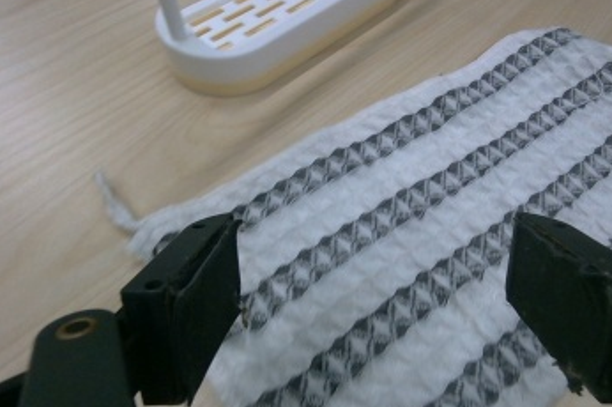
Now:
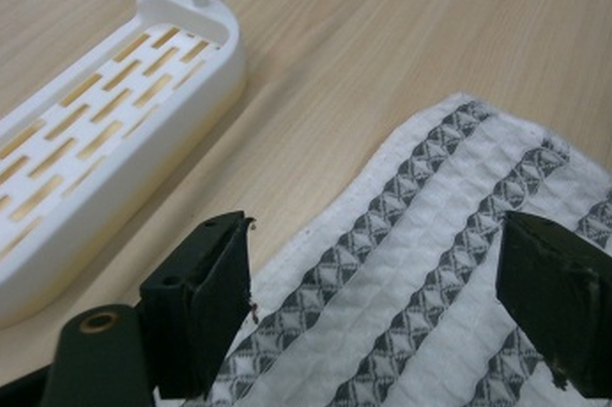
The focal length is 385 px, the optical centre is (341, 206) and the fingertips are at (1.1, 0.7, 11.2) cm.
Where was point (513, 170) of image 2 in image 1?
[594, 75]
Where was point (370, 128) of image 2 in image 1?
[485, 40]
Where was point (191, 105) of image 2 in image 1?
out of view
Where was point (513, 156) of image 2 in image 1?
[596, 64]
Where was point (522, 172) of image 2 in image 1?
[601, 77]
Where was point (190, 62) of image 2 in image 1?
out of view
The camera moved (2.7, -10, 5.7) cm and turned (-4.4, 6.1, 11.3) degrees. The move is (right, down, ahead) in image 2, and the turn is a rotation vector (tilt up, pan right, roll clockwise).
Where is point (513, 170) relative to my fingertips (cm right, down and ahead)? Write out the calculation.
In image 1: (594, 75)
Lens distortion: small
With the camera's turn undone = (594, 75) rotated by (4.4, -6.1, -11.3) degrees = (515, 7)
Parallax in y = 7 - 170 = -163 px
Pixels from centre = 7 - 206 = -199 px
Depth = (focal length · move down - pixels from centre · move ahead) / parallax = (385 · (-10) - (-199) · 5.7) / (-163) = (-3850 - (-1134.3)) / (-163) = -2715.7 / (-163) = 16.7 cm
Right of the camera = (x - centre x) · depth / focal length = (513 - 341) · 16.7 / 385 = 7.5 cm
Down from the camera = (y - centre y) · depth / focal length = (170 - 206) · 16.7 / 385 = -1.6 cm
From the fingertips = (right, down, depth) - fingertips = (7.5, -1.6, 16.7) - (1.1, 0.7, 11.2) = (6.4, -2.3, 5.5) cm
Is that point where the fingertips would close? no
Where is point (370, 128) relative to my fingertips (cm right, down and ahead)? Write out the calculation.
In image 1: (485, 40)
Lens distortion: small
With the camera's turn undone = (485, 40) rotated by (4.4, -6.1, -11.3) degrees = (407, -12)
Parallax in y = -12 - 128 = -140 px
Pixels from centre = -12 - 206 = -218 px
Depth = (focal length · move down - pixels from centre · move ahead) / parallax = (385 · (-10) - (-218) · 5.7) / (-140) = (-3850 - (-1242.6)) / (-140) = -2607.4 / (-140) = 18.6 cm
Right of the camera = (x - centre x) · depth / focal length = (370 - 341) · 18.6 / 385 = 1.4 cm
Down from the camera = (y - centre y) · depth / focal length = (128 - 206) · 18.6 / 385 = -3.8 cm
From the fingertips = (right, down, depth) - fingertips = (1.4, -3.8, 18.6) - (1.1, 0.7, 11.2) = (0.3, -4.5, 7.4) cm
Is that point where the fingertips would close? no
